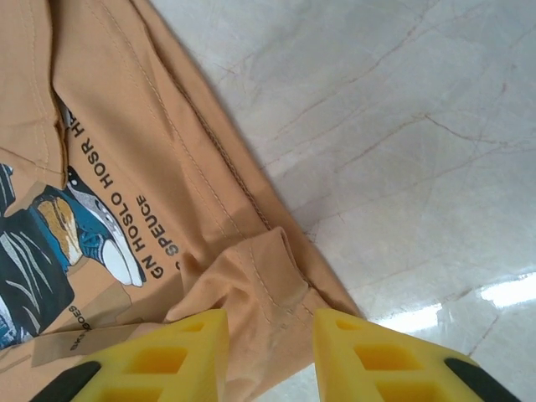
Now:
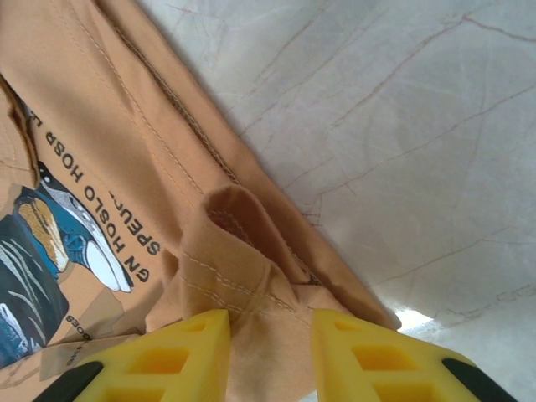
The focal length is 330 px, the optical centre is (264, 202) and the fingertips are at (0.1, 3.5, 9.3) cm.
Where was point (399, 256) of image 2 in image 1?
[371, 269]
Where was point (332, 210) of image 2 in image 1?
[326, 232]
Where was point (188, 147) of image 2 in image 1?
[218, 173]
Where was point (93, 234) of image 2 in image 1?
[113, 234]
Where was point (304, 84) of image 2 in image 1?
[315, 139]
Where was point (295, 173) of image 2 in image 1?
[301, 202]
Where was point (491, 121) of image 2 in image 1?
[437, 183]
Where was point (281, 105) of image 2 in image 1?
[296, 151]
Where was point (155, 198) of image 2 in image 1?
[183, 209]
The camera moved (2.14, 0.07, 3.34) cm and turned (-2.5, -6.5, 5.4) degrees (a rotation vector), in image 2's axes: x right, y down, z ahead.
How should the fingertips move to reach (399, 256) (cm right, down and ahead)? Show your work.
Same point in image 1: (371, 269)
Lens distortion: small
With the camera's turn undone = (371, 269) rotated by (2.5, 6.5, -5.4) degrees = (419, 244)
Shift in x = 419 - 399 = 20 px
Pixels from centre = 419 - 264 = 155 px
Depth = (focal length * move right - pixels from centre * move ahead) / shift = (330 * 2.14 - 155 * 3.34) / 20 = (706.2 - 517.7) / 20 = 188.5 / 20 = 9.4 cm
Right of the camera = (x - centre x) * depth / focal length = (399 - 264) * 9.4 / 330 = 3.8 cm
Down from the camera = (y - centre y) * depth / focal length = (256 - 202) * 9.4 / 330 = 1.5 cm
Offset = (right, down, depth) - fingertips = (3.8, 1.5, 9.4) - (0.1, 3.5, 9.3) = (3.7, -2.0, 0.1) cm
Is that point where the fingertips would close? maybe
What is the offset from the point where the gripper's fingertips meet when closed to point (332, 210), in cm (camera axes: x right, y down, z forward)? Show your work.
Same point in image 1: (326, 232)
Lens distortion: small
With the camera's turn undone = (326, 232) rotated by (2.5, 6.5, -5.4) degrees = (367, 210)
Shift in x = 367 - 332 = 35 px
Pixels from centre = 367 - 264 = 103 px
Depth = (focal length * move right - pixels from centre * move ahead) / shift = (330 * 2.14 - 103 * 3.34) / 35 = (706.2 - 344.02) / 35 = 362.18 / 35 = 10.3 cm
Right of the camera = (x - centre x) * depth / focal length = (332 - 264) * 10.3 / 330 = 2.1 cm
Down from the camera = (y - centre y) * depth / focal length = (210 - 202) * 10.3 / 330 = 0.2 cm
Offset = (right, down, depth) - fingertips = (2.1, 0.2, 10.3) - (0.1, 3.5, 9.3) = (2.0, -3.3, 1.0) cm
Is that point where the fingertips would close? no
